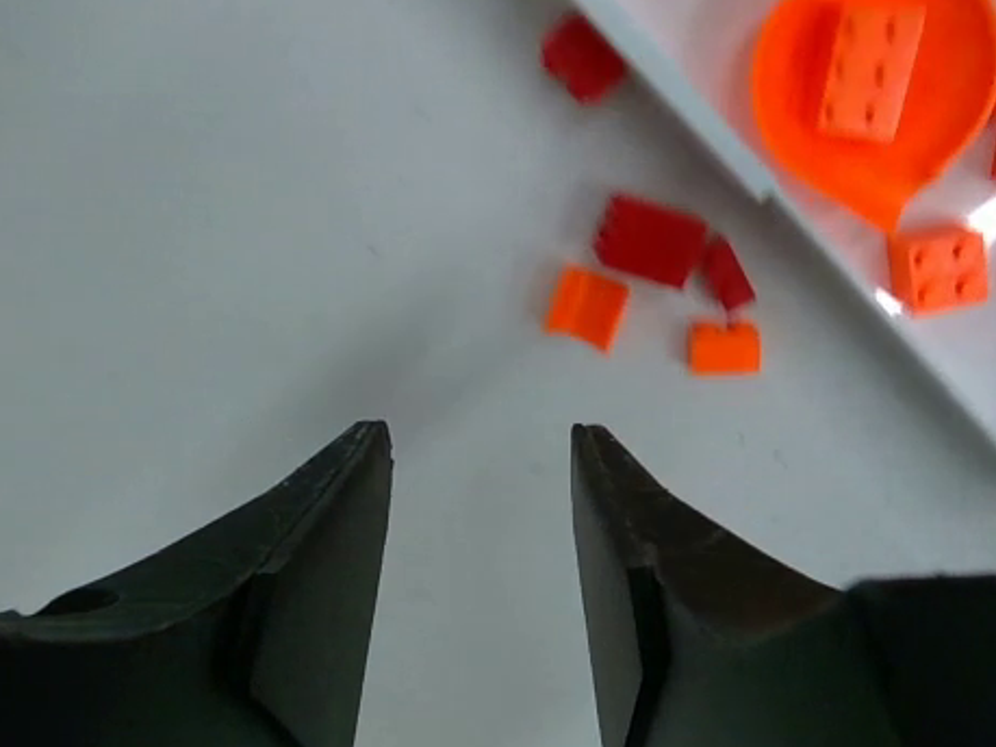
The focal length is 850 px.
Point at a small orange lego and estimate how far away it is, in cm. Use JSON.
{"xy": [938, 261], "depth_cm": 17.8}
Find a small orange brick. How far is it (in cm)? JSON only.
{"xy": [875, 42], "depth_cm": 16.1}
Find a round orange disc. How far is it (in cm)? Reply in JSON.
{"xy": [864, 174], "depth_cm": 17.2}
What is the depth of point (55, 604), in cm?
7.4
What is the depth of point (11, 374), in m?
0.22
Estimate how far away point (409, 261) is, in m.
0.20
